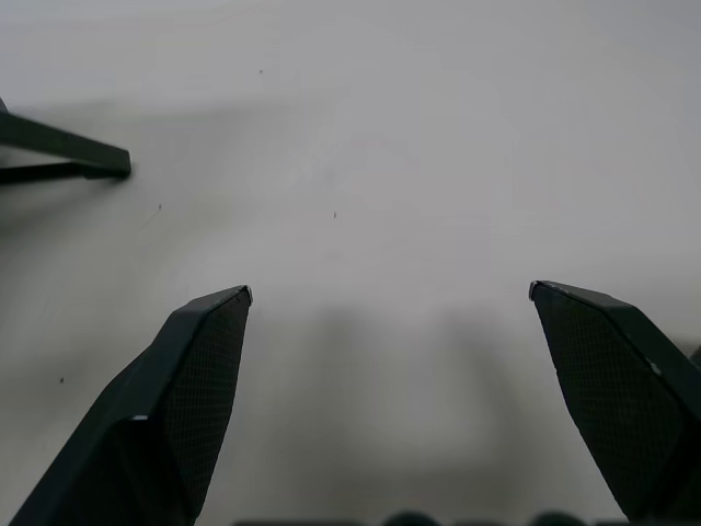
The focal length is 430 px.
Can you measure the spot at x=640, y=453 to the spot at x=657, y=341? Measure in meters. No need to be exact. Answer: 0.02 meters.
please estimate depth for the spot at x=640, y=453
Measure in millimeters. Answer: 66 millimeters.
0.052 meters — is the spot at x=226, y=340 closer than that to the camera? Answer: No.
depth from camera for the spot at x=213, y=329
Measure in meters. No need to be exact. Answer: 0.08 meters.
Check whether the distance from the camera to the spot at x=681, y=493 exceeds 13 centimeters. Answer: No.
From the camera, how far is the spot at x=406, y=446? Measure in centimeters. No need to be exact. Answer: 12 centimeters.
